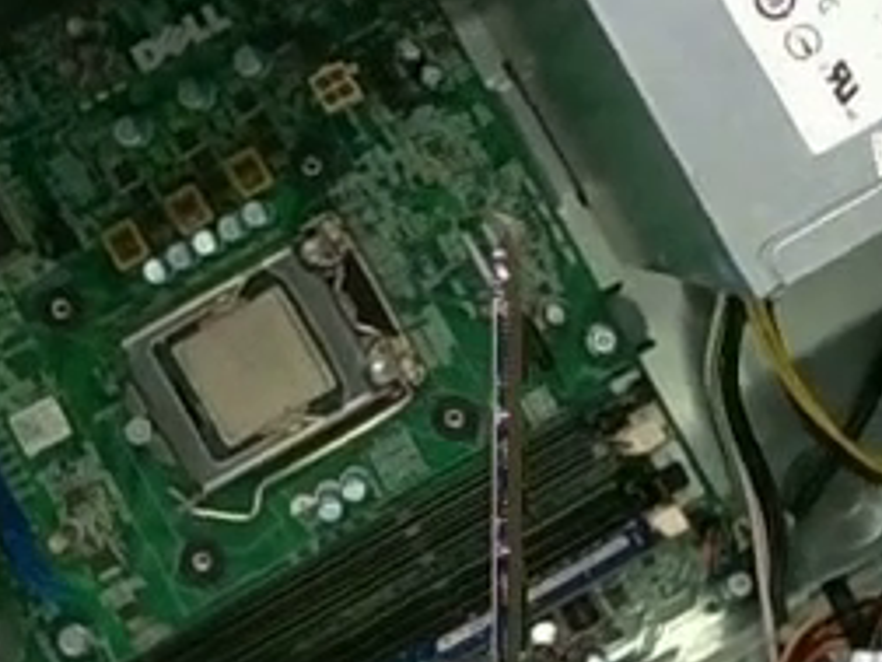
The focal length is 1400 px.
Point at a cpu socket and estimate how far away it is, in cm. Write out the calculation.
Pixel: (278, 362)
Opposite edges: (159, 429), (384, 300)
Span in the image = √((384 - 159)² + (429 - 300)²) = 259 px
Real span ≈ 6.6 cm
Distance from the camera = focal length · real span / span in the image = 1400 · 6.6 / 259 = 35.7 cm
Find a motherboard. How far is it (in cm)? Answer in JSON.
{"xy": [36, 390], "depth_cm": 35.9}
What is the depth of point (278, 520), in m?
0.358
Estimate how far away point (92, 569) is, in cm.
35.7
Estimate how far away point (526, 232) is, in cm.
36.1
